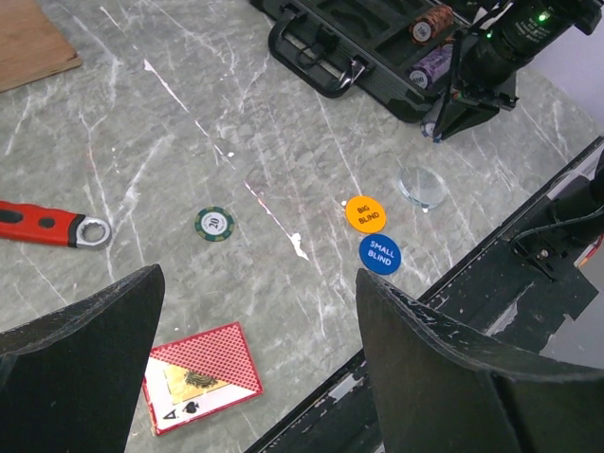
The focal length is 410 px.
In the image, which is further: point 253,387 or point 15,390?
point 253,387

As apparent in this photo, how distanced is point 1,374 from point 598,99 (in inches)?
34.93

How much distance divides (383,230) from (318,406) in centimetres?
20.8

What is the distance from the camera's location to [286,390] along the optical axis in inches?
14.32

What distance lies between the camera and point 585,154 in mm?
660

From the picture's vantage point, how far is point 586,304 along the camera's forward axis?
0.505 m

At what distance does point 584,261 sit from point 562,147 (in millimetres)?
205

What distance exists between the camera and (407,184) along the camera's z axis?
0.519 m

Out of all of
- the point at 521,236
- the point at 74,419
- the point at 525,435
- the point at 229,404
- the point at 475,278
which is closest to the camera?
the point at 525,435

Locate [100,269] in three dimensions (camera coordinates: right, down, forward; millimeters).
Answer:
(-187, 40, 366)

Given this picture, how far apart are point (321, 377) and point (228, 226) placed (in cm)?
17.5

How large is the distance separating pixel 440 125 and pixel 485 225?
0.454ft

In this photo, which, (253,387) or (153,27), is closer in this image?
(253,387)

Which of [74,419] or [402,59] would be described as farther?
[402,59]

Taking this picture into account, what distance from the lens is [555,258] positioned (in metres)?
0.519

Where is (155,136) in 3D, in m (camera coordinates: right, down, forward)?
(-0.167, -0.101, 0.452)

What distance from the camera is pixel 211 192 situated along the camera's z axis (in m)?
0.438

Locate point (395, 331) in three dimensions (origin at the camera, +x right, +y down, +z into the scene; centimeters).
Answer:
(2.3, 2.6, 10.1)

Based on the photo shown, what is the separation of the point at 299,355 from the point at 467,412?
1.086 ft

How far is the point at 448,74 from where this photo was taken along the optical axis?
555 mm

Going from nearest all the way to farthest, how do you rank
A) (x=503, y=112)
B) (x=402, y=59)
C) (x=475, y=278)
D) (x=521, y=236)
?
(x=475, y=278) < (x=521, y=236) < (x=402, y=59) < (x=503, y=112)

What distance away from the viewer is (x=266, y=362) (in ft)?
1.216

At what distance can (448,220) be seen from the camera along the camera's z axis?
1.692 ft
